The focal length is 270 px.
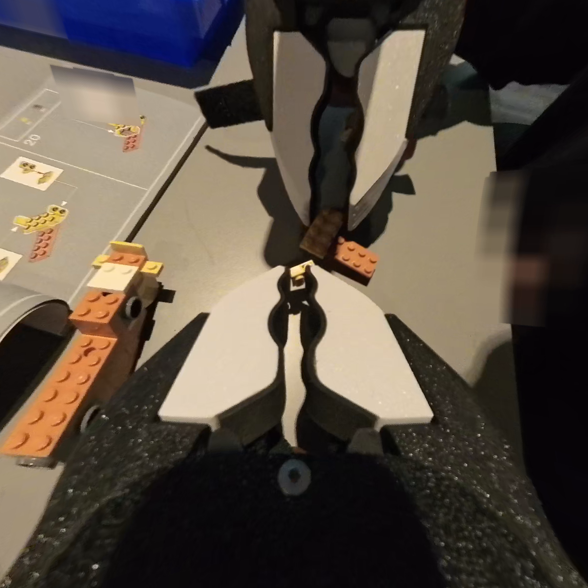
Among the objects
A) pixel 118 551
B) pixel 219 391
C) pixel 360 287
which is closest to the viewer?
pixel 118 551

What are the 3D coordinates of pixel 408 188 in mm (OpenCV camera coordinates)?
(94, -86, 217)

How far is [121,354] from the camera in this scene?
0.134 meters

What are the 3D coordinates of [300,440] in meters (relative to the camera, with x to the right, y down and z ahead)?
(0.004, 0.075, 0.143)

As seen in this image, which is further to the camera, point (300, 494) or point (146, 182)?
point (146, 182)

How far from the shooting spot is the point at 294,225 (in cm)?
19.3

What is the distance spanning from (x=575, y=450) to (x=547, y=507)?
5.1 cm

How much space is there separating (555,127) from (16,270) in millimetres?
396

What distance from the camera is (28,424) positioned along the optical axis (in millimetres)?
104

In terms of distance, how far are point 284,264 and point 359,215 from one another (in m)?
0.056

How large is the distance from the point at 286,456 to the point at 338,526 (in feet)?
0.045

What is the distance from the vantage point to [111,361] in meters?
0.127

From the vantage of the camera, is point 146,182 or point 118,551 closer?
point 118,551

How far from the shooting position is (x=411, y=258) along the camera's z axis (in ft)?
0.629

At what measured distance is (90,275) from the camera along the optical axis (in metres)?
0.159

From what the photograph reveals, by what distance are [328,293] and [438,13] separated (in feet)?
0.415

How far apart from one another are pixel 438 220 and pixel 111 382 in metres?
0.234

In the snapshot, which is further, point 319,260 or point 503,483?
point 319,260

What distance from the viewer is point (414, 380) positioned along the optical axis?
0.233ft

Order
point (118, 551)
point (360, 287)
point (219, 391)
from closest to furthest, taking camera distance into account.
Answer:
1. point (118, 551)
2. point (219, 391)
3. point (360, 287)

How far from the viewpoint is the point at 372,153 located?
0.457 ft

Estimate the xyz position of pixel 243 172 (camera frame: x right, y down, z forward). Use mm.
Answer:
(-37, -93, 206)

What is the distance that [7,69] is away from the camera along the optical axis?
0.221m
